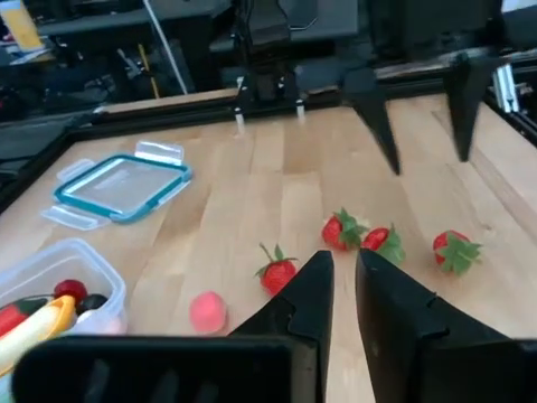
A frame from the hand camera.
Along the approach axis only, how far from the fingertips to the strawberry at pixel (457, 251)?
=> Around 17.4 cm.
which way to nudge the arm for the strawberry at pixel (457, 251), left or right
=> Right.
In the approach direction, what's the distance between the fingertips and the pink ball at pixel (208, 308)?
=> Around 14.3 cm.
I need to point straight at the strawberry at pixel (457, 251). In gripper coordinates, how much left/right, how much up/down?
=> 11.2 cm right, 8.3 cm down.
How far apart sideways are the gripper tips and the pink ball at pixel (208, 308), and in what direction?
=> 9.0 cm left.
